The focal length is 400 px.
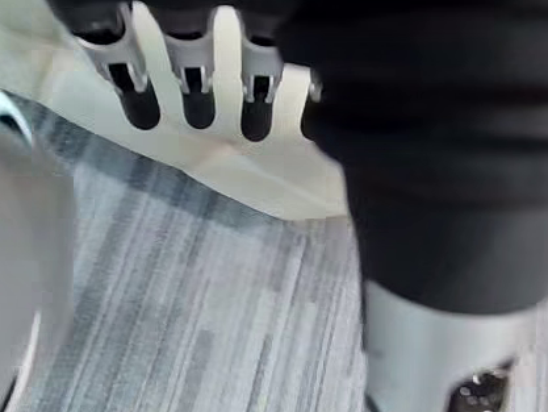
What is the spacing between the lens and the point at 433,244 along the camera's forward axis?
0.058 m

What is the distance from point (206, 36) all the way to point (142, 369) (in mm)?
618

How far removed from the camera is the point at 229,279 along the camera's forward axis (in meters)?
0.737

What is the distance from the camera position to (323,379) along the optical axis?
0.830 m

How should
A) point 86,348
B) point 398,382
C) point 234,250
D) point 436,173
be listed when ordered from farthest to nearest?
point 234,250, point 86,348, point 398,382, point 436,173

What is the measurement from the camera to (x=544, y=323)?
125.8cm

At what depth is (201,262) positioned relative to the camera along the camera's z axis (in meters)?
0.710

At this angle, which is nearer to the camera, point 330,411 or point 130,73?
point 130,73

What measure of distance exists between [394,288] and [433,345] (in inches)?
0.45

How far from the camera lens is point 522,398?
113.9cm

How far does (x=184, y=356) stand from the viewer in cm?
67.4

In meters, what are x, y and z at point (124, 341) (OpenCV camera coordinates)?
(-0.242, 0.218, 0.621)

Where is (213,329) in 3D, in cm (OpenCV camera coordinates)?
(-11.1, 22.5, 71.0)

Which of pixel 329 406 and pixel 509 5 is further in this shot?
pixel 329 406

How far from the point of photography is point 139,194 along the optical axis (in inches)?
25.89

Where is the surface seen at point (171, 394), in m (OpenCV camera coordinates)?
(-0.174, 0.317, 0.655)

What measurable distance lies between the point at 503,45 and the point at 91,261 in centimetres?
64.6

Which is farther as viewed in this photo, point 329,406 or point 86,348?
point 329,406

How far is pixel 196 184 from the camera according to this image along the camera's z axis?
717 millimetres

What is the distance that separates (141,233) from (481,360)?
640 millimetres

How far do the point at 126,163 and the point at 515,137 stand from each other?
2.183 ft

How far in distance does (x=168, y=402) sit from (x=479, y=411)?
2.167 ft

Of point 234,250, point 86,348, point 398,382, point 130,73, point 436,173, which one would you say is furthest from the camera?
point 234,250
